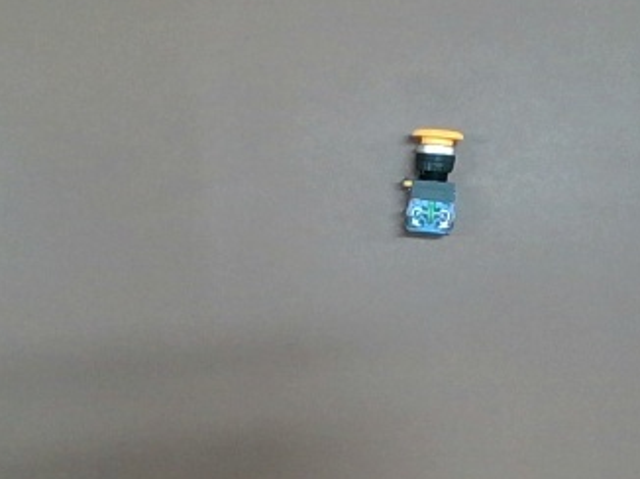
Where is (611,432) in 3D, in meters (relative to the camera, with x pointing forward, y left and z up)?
(0.586, -0.233, -0.154)

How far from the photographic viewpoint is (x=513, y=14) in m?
0.59

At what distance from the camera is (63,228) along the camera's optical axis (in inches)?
24.05

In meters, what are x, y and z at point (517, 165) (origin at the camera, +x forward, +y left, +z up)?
(0.589, -0.152, 0.056)

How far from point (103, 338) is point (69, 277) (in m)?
0.06

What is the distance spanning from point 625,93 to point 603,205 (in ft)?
0.28

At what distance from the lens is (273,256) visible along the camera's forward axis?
0.60 m

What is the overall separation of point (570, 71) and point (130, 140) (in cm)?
34.2

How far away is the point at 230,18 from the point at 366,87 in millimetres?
116

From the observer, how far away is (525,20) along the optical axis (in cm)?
58.8

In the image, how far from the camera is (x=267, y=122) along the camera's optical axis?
60.0 centimetres

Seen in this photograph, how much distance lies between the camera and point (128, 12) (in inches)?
23.85

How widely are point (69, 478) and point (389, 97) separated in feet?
1.31

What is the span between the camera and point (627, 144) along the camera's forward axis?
58.4cm

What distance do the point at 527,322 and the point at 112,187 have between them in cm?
34.2

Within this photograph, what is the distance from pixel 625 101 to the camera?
584 millimetres

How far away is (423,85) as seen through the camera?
0.59 metres

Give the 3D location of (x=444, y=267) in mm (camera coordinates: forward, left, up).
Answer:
(593, -98, -23)
